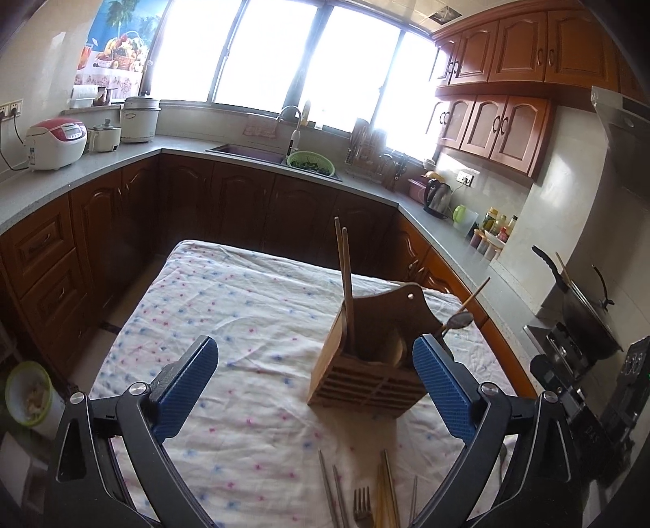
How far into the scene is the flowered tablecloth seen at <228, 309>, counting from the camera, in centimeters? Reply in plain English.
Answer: The camera sees the flowered tablecloth seen at <228, 309> at a depth of 40.8 cm.
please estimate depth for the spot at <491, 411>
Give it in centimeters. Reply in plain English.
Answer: The spot at <491, 411> is at a depth of 5.2 cm.
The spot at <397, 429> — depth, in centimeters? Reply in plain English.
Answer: The spot at <397, 429> sits 29.3 cm from the camera.
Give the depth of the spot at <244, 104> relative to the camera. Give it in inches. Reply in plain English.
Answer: The depth of the spot at <244, 104> is 65.6 in.
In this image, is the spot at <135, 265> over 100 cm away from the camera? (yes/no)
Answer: yes
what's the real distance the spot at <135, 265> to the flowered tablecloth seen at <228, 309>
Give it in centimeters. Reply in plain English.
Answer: The distance from the spot at <135, 265> to the flowered tablecloth seen at <228, 309> is 123.1 cm.
